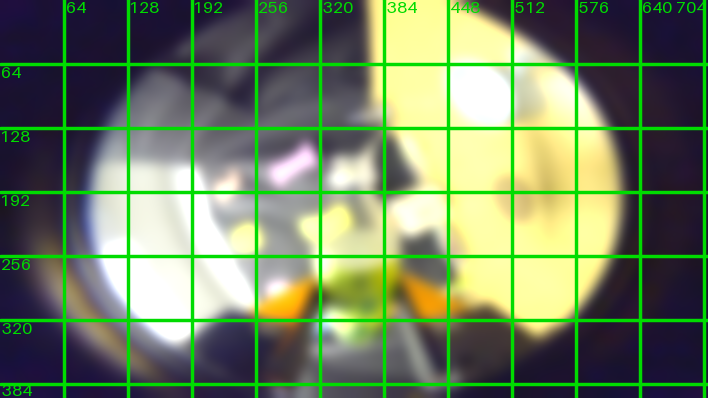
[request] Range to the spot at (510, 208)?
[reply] 0.26 meters
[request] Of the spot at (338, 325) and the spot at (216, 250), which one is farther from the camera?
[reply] the spot at (216, 250)
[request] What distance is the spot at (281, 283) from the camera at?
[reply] 0.96 meters
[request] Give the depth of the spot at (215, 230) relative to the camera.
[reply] 1.04 meters
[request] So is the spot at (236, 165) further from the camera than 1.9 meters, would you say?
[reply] no
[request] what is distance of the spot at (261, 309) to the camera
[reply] 0.07 meters
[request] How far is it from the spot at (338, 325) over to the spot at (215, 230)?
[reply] 1.46 meters
